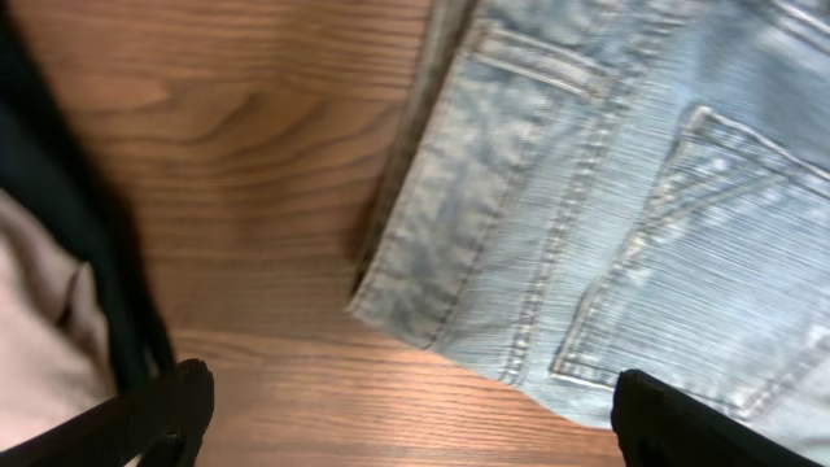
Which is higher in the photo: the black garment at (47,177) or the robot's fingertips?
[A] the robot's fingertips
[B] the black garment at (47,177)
[B] the black garment at (47,177)
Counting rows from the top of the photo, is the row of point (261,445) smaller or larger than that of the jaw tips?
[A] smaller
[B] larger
[B] larger
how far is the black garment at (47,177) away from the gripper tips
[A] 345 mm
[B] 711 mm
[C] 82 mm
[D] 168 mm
[D] 168 mm
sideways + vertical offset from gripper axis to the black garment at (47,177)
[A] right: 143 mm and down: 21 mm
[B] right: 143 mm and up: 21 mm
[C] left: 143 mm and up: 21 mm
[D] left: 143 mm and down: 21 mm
[C] left: 143 mm and up: 21 mm
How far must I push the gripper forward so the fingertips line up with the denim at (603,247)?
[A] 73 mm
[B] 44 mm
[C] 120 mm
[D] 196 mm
[C] 120 mm
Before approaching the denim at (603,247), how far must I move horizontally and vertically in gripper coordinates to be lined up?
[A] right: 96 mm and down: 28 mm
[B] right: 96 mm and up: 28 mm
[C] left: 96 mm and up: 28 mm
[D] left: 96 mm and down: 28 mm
[A] right: 96 mm and down: 28 mm
